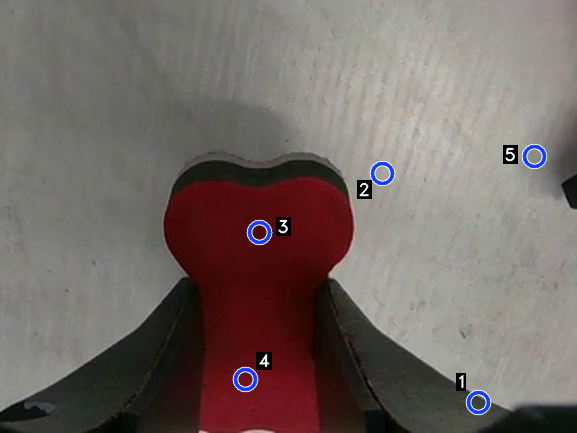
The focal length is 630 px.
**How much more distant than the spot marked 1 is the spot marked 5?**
0.101 metres

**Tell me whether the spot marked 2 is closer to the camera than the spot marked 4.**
no

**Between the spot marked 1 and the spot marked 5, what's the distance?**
0.118 metres

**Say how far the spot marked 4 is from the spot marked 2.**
0.068 metres

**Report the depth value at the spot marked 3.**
0.130 metres

